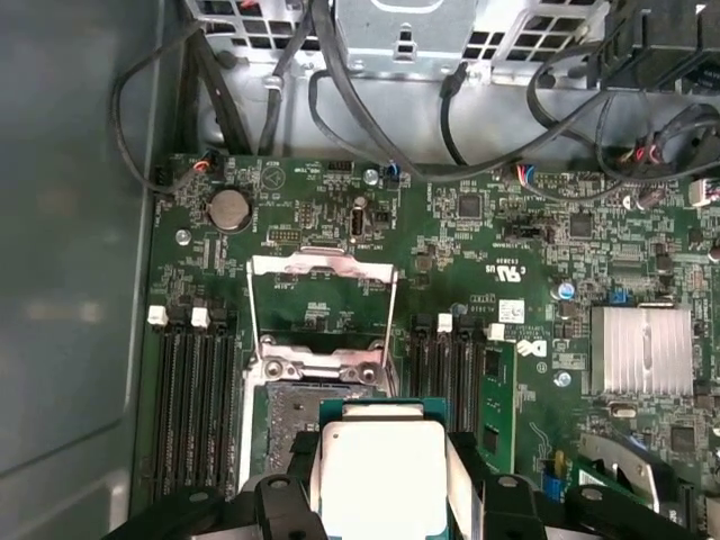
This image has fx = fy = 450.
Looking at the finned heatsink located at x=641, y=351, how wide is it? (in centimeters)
4.5 centimeters.
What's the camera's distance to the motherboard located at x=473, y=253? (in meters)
0.228 meters.
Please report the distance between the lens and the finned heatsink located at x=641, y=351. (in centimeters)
21.3 centimeters.
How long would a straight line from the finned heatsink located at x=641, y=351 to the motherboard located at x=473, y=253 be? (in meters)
0.093 meters.
